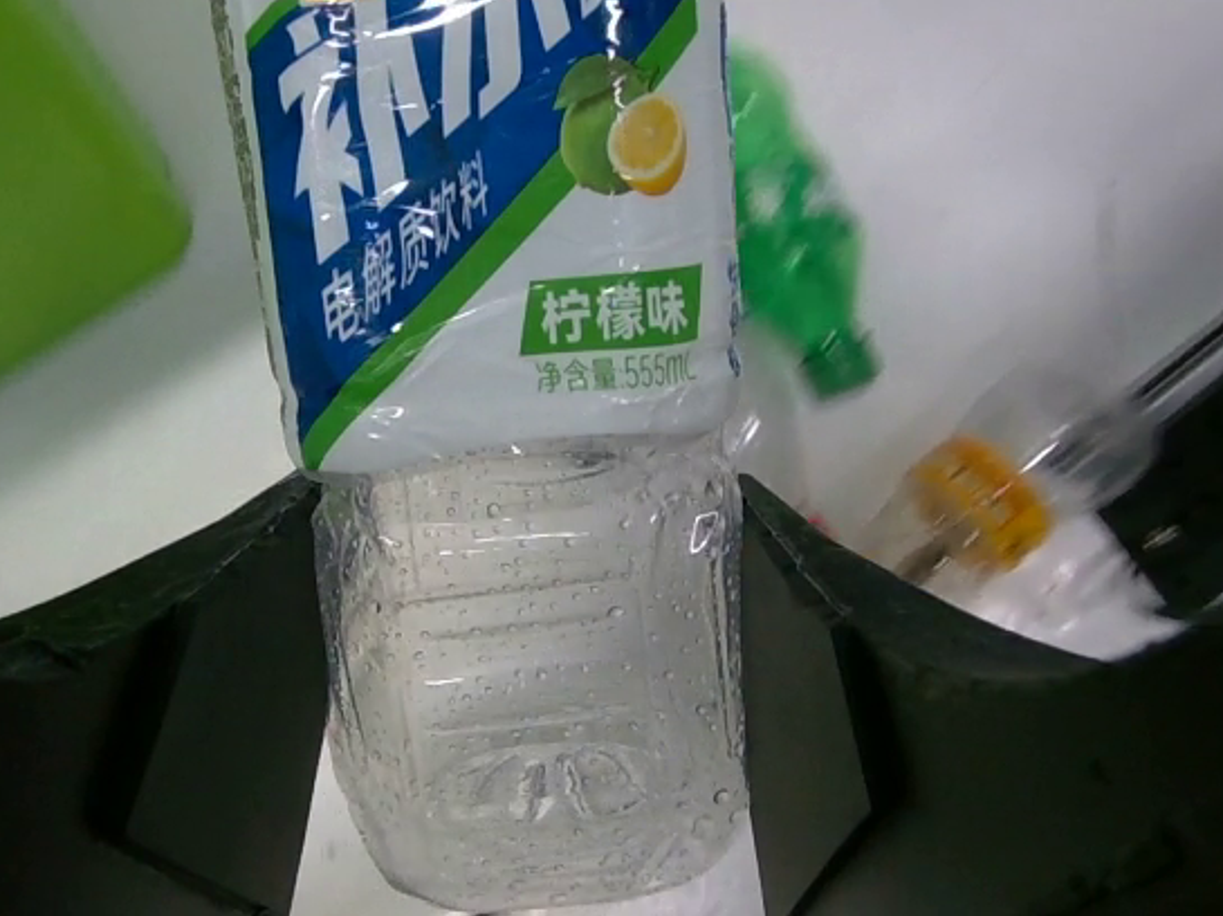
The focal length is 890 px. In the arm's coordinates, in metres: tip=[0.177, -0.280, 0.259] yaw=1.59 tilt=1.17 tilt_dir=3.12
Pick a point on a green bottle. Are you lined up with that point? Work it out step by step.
Green bottle: at (802, 245)
Spot straight below the gripper: (538, 486)
Error right in the image ≈ 0.118 m
Error up in the image ≈ 0.135 m
Image right, in the arm's axes = (cos(yaw), sin(yaw)) = (cos(1.59), sin(1.59)) = (-0.019, 1.000)
Image up, in the arm's axes = (-sin(yaw), cos(yaw)) = (-1.000, -0.019)
Move = error right × image right + error up × image up = 0.118 × (-0.019, 1.000) + 0.135 × (-1.000, -0.019) = (-0.137, 0.115) m
New position = tip + move = (0.177, -0.280) + (-0.137, 0.115) = (0.040, -0.165) m
Distance to move = √((-0.137)² + 0.115²) = 0.179 m
Lined up (within 0.02 m)? 0.179 ≥ 0.02, so no
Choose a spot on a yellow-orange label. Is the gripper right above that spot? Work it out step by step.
Yellow-orange label: at (970, 486)
Spot straight below the gripper: (538, 486)
Error right in the image ≈ 0.185 m
Error up in the image ≈ 0.035 m
Image right, in the arm's axes = (cos(yaw), sin(yaw)) = (cos(1.59), sin(1.59)) = (-0.019, 1.000)
Image up, in the arm's axes = (-sin(yaw), cos(yaw)) = (-1.000, -0.019)
Move = error right × image right + error up × image up = 0.185 × (-0.019, 1.000) + 0.035 × (-1.000, -0.019) = (-0.039, 0.184) m
New position = tip + move = (0.177, -0.280) + (-0.039, 0.184) = (0.138, -0.096) m
Distance to move = √((-0.039)² + 0.184²) = 0.188 m
Lined up (within 0.02 m)? 0.188 ≥ 0.02, so no
